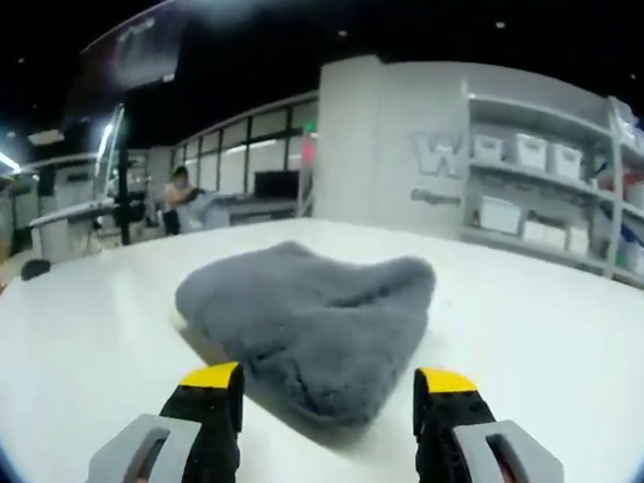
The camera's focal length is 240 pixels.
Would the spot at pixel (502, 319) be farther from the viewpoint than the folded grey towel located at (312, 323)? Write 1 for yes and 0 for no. 1
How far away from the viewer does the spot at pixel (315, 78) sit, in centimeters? The spot at pixel (315, 78) sits about 310.9 centimeters away.
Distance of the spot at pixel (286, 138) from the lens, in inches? The camera is 147.8 inches from the spot at pixel (286, 138).
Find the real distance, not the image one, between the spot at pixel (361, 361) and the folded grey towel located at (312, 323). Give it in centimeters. Around 4.1 centimeters.
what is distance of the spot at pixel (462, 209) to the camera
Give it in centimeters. It's roughly 214.1 centimeters from the lens.
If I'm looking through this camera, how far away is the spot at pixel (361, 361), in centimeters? Roughly 11.6 centimeters.
